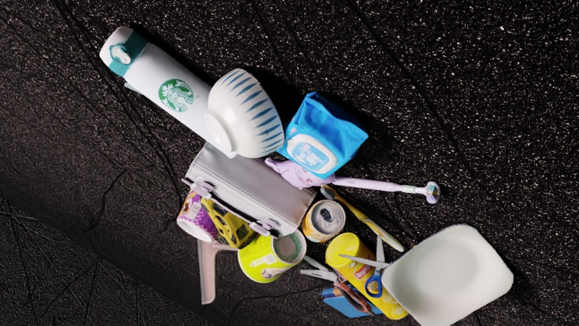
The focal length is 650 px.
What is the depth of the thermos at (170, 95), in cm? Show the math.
Opposite edges: (100, 57), (235, 153)
Physical size across the view ≈ 22.8 cm
Size in the image = √((235 - 100)² + (153 - 57)²) = 166 px
Depth = focal length × physical size / size in the image = 650 × 22.8 / 166 = 89.3 cm
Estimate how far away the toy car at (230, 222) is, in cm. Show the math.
Opposite edges: (201, 200), (256, 235)
Physical size across the view ≈ 12.4 cm
Size in the image = √((256 - 201)² + (235 - 200)²) = 65 px
Depth = focal length × physical size / size in the image = 650 × 12.4 / 65 = 124.0 cm
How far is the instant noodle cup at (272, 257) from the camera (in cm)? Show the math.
Opposite edges: (244, 274), (303, 234)
Physical size across the view ≈ 14.1 cm
Size in the image = √((303 - 244)² + (274 - 234)²) = 71 px
Depth = focal length × physical size / size in the image = 650 × 14.1 / 71 = 129.1 cm
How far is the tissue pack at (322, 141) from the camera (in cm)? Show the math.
Opposite edges: (292, 118), (353, 156)
Physical size across the view ≈ 9.4 cm
Size in the image = √((353 - 292)² + (156 - 118)²) = 72 px
Depth = focal length × physical size / size in the image = 650 × 9.4 / 72 = 84.9 cm
